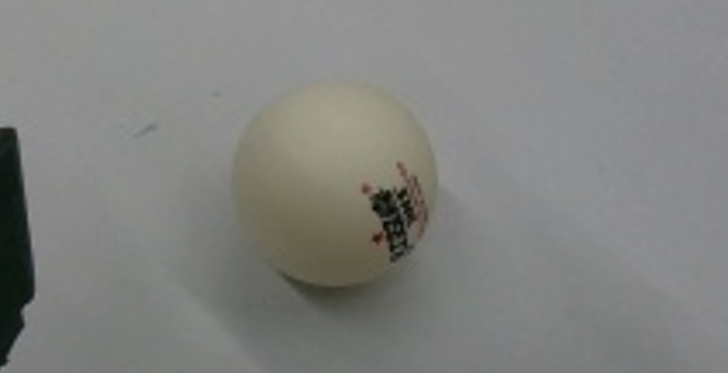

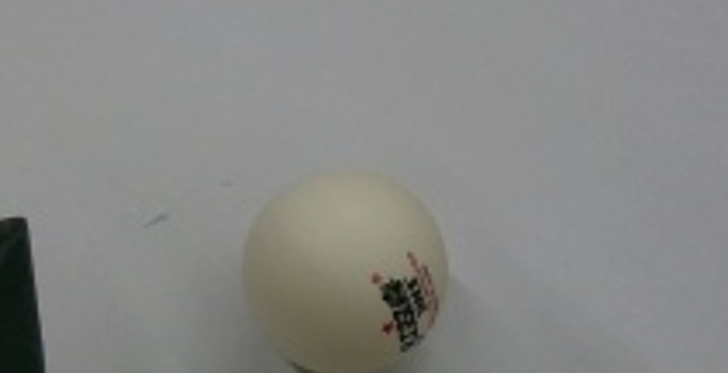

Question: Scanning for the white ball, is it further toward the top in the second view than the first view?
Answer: no

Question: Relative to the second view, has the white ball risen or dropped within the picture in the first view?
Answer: risen

